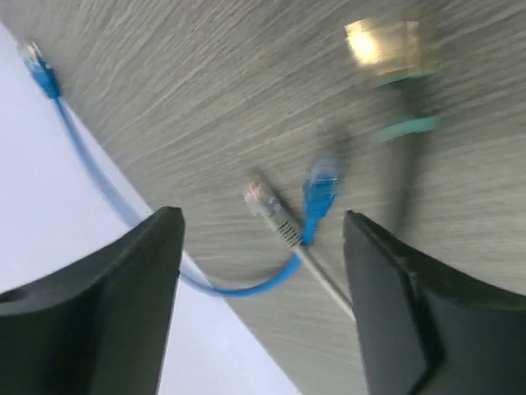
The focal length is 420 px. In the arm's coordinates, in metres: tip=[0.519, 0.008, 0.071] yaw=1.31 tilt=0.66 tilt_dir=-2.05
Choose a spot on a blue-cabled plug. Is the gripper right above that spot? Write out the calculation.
Blue-cabled plug: at (41, 70)
Spot straight below the gripper: (338, 138)
Error right in the image ~ -0.242 m
Error up in the image ~ -0.045 m (measured parallel to the ground, though from here the point appears above the landing spot)
Image right, in the arm's axes = (cos(yaw), sin(yaw)) = (cos(1.31), sin(1.31)) = (0.258, 0.966)
Image up, in the arm's axes = (-sin(yaw), cos(yaw)) = (-0.966, 0.258)
Move = error right * image right + error up * image up = -0.242 * (0.258, 0.966) + (-0.045) * (-0.966, 0.258) = (-0.019, -0.245) m
Target = tip + move = (0.519, 0.008) + (-0.019, -0.245) = (0.500, -0.237) m
Distance to move = sqrt((-0.019)**2 + (-0.245)**2) = 0.246 m
Lined up (within 0.02 m)? 0.246 >= 0.02, so no
